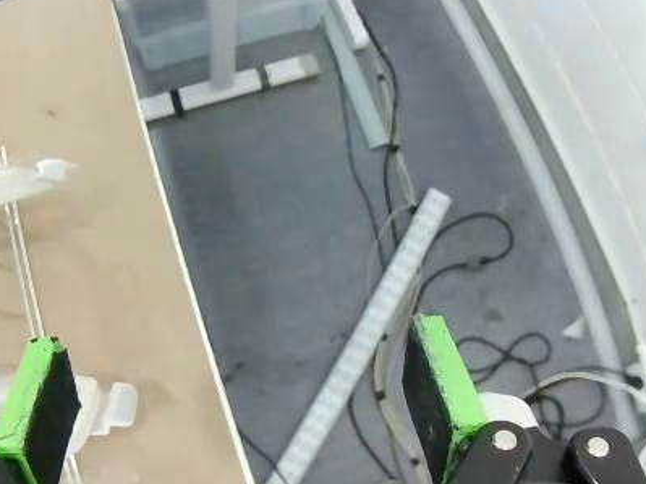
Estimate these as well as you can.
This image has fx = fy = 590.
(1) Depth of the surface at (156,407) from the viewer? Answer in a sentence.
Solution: The photo places the surface at (156,407) at a depth of 16 inches.
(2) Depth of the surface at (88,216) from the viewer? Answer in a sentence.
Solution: The photo places the surface at (88,216) at a depth of 17 inches.
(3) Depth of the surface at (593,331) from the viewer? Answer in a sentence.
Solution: The photo places the surface at (593,331) at a depth of 57 inches.
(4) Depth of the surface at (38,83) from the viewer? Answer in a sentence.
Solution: The photo places the surface at (38,83) at a depth of 18 inches.
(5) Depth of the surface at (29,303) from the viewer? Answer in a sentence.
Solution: The photo places the surface at (29,303) at a depth of 16 inches.
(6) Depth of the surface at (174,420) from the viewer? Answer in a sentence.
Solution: The photo places the surface at (174,420) at a depth of 16 inches.
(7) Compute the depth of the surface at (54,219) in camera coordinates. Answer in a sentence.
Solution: Looking through the camera, the surface at (54,219) is about 17 inches away.
